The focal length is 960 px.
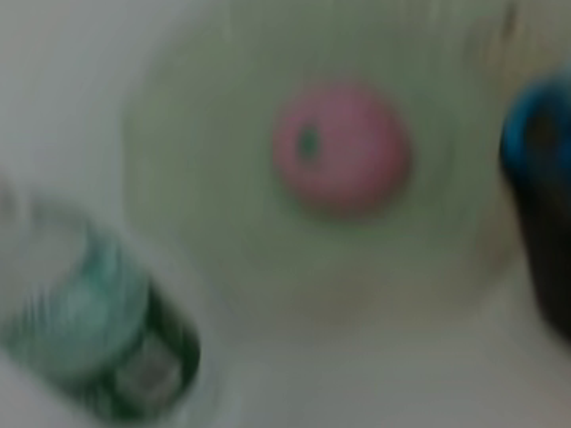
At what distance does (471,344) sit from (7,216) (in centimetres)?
18.4

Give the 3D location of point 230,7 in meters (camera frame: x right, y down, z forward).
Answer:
(-0.030, -0.113, 0.520)

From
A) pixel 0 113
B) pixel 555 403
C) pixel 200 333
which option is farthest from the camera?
pixel 0 113

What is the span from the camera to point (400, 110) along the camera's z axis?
450mm

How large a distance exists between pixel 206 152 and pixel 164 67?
2.62 inches

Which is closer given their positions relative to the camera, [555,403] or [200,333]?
[555,403]

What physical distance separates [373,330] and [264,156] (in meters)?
0.11

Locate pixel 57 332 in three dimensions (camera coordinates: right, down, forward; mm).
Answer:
(-80, 42, 341)

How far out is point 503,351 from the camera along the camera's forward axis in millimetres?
374

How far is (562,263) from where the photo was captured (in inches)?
13.25

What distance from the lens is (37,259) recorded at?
0.32 meters

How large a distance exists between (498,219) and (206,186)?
141 millimetres

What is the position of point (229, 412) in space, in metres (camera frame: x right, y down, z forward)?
(-0.023, 0.081, 0.393)

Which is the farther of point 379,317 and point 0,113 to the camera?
point 0,113

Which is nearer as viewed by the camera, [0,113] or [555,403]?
[555,403]

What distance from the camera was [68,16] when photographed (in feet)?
1.86

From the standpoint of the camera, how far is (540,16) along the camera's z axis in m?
0.46

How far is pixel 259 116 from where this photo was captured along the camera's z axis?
474 millimetres

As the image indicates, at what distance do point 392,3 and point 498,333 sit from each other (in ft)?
0.63

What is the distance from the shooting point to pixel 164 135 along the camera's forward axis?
48.9cm

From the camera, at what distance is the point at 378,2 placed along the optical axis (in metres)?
0.49

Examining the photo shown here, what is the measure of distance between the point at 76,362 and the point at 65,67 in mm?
240

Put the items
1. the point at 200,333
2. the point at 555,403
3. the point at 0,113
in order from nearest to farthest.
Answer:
the point at 555,403 < the point at 200,333 < the point at 0,113
